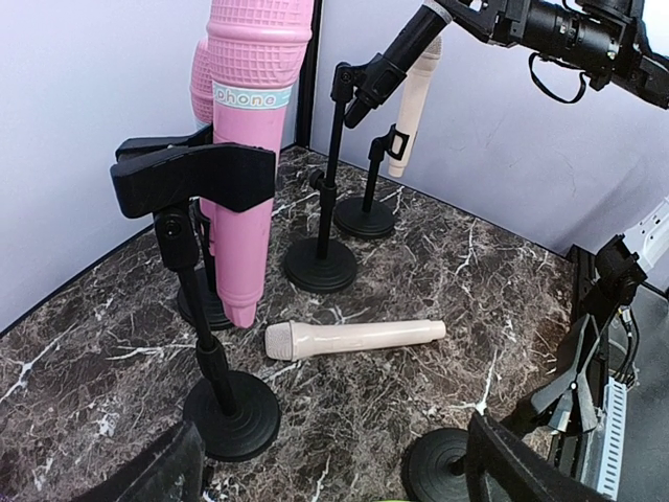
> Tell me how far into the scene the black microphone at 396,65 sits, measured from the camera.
About 13.4 in from the camera.
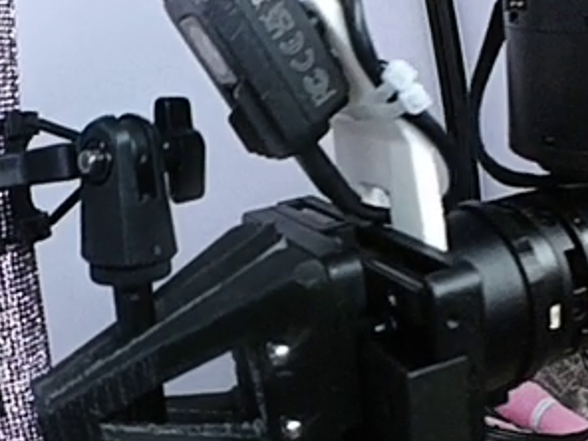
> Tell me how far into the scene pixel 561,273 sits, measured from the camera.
About 7.2 in from the camera.
